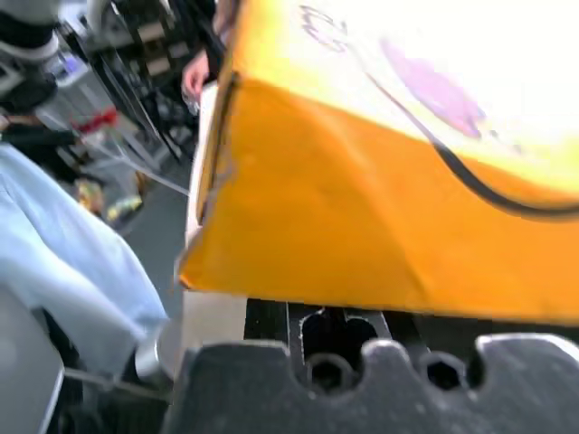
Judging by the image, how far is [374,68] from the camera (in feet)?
0.294

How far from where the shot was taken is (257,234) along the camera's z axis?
7.1cm

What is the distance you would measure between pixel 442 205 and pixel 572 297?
41 mm

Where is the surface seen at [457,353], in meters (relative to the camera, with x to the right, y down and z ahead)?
(0.064, 0.050, 0.131)

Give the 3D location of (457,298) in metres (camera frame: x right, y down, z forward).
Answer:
(0.037, 0.018, 0.076)

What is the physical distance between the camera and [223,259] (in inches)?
2.88

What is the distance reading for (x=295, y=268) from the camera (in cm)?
7.3

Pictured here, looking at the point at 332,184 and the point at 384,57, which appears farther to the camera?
the point at 384,57

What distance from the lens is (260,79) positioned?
6.5cm

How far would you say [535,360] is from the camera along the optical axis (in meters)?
0.047

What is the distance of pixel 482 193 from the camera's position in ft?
0.240

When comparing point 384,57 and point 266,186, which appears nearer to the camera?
point 266,186

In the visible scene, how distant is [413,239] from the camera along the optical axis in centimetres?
7.2

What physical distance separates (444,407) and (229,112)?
5.7 centimetres

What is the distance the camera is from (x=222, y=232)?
72 mm

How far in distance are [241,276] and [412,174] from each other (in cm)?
4.0

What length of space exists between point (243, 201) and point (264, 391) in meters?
0.035

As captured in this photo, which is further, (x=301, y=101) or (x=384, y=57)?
(x=384, y=57)

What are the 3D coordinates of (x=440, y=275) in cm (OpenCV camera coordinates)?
(3.2, 1.2, 7.4)
